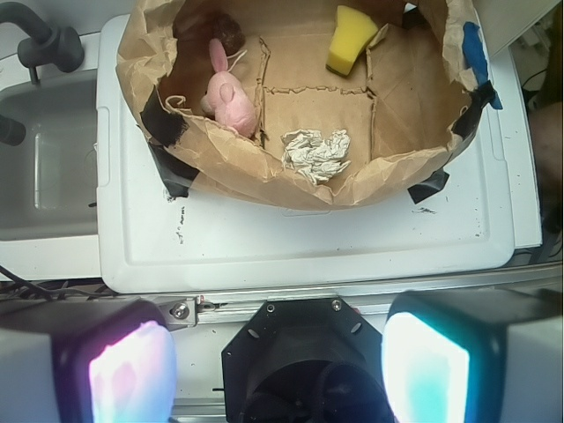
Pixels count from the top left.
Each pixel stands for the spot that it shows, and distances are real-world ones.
Measure how far the spot at (323, 246) and the spot at (49, 131) are from each other.
Answer: 39.8 centimeters
Need to know the nearer one: the spot at (345, 135) or the brown paper bag @ (264, 181).
Answer: The brown paper bag @ (264, 181)
Estimate the extra distance from the camera to the spot at (49, 131) compared with the spot at (307, 90).
Answer: 9.5 centimeters
By how much does the camera's distance to the spot at (66, 77) exceed its distance to the spot at (323, 246)?
Answer: 4.4 centimeters
How far from the camera would you say the spot at (44, 246) is?
Answer: 30.4 centimeters
What's the range from the camera to the spot at (352, 194)?
Answer: 15.5 centimeters
